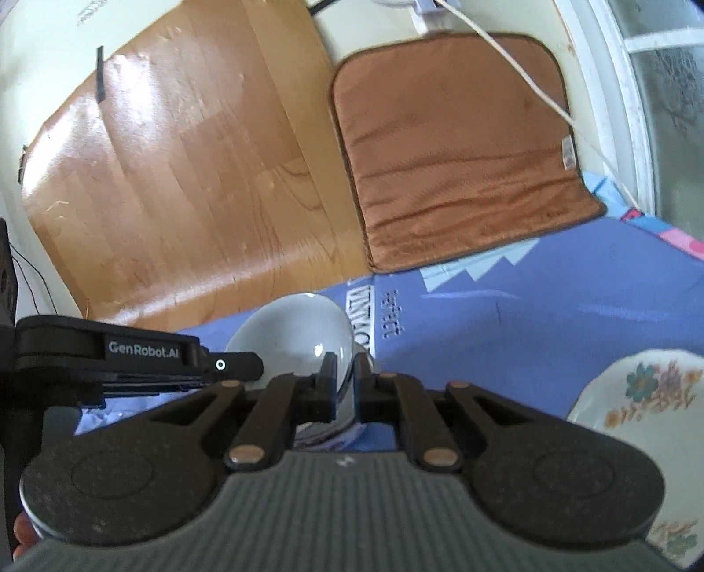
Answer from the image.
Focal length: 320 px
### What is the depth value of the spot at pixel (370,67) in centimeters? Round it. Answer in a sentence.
It's 38cm away.

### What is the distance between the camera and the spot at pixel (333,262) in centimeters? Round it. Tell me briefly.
Looks like 51cm.

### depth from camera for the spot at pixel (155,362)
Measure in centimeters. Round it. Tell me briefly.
About 12cm from the camera.

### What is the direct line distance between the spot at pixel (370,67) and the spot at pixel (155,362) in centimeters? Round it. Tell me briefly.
Best guess: 44cm.

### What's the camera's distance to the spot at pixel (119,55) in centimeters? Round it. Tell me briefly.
Depth: 39cm.

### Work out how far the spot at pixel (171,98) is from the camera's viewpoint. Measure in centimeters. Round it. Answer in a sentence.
That's 43cm.

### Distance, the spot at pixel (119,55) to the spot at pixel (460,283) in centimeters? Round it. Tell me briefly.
About 68cm, straight-line.

